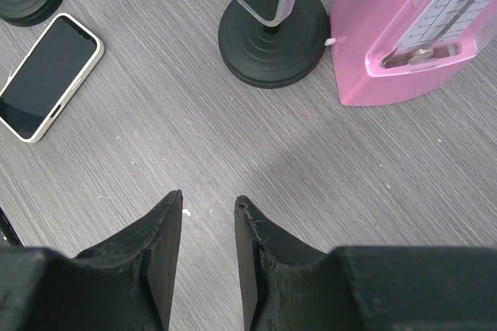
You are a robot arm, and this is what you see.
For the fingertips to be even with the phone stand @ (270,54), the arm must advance 19.5 centimeters.
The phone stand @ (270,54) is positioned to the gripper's right.
